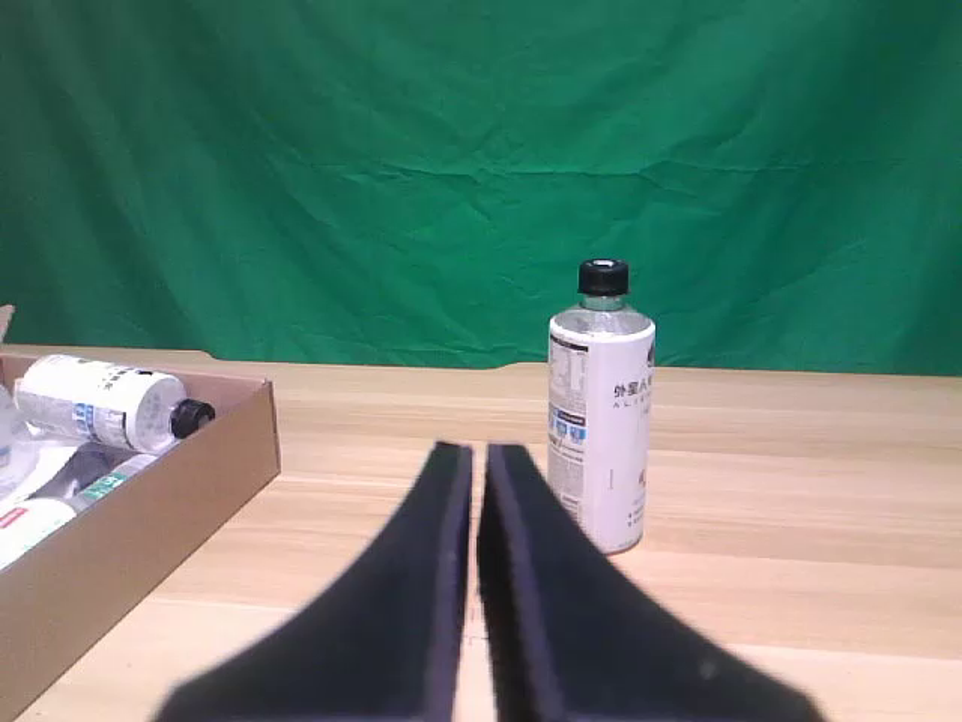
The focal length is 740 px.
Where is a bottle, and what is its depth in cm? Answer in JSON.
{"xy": [598, 411], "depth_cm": 44.9}
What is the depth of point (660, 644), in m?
0.066
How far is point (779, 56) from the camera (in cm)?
93.0
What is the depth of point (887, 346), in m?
1.030
